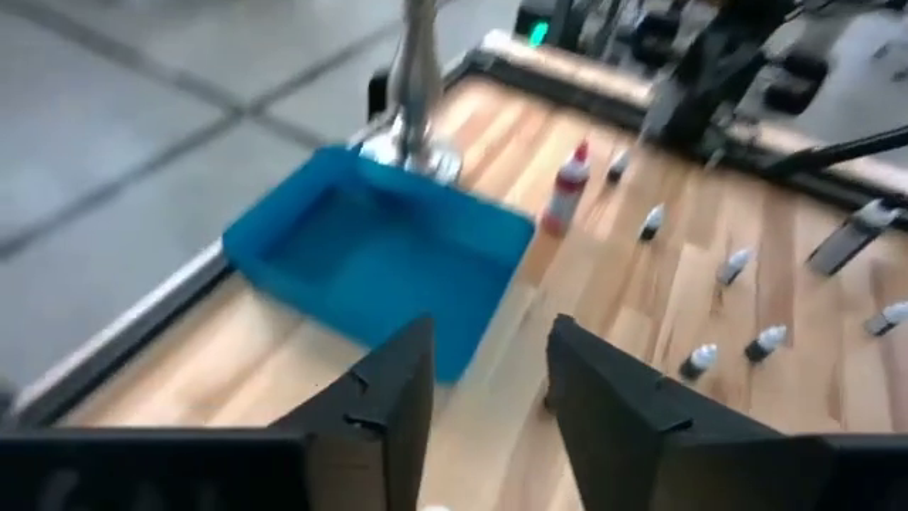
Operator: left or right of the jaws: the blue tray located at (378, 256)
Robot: Left
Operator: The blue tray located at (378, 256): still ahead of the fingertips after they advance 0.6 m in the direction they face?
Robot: No
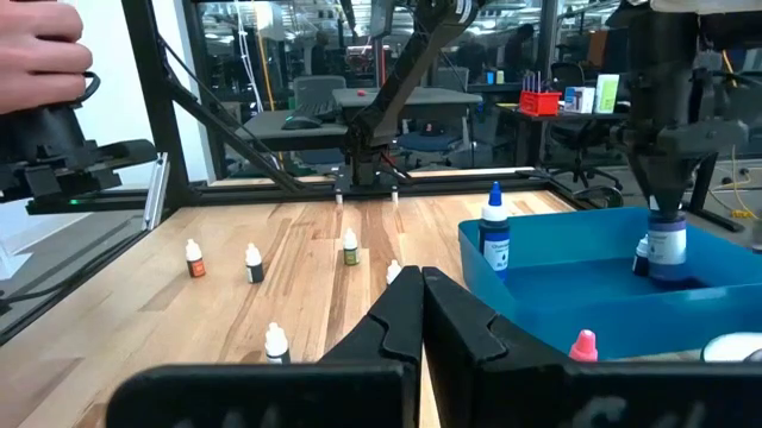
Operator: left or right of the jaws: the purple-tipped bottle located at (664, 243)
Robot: Right
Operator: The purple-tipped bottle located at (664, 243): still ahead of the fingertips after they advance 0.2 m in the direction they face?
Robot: Yes
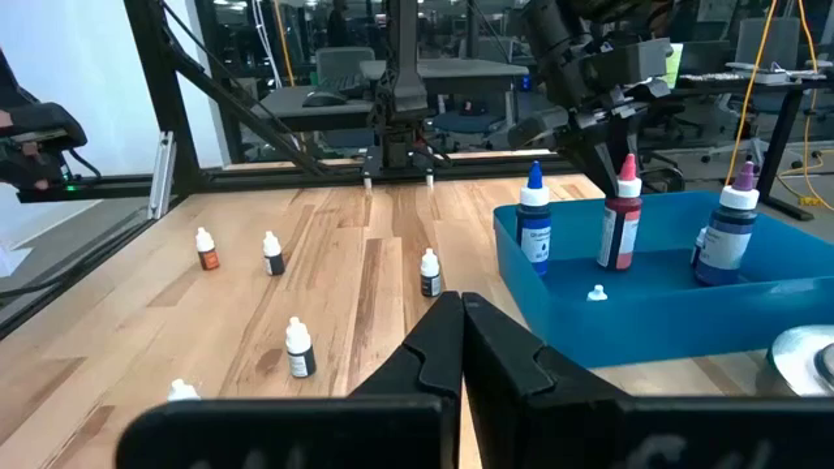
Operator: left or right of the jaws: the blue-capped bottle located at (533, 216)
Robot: Right
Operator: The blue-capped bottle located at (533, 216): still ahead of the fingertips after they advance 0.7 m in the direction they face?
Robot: No
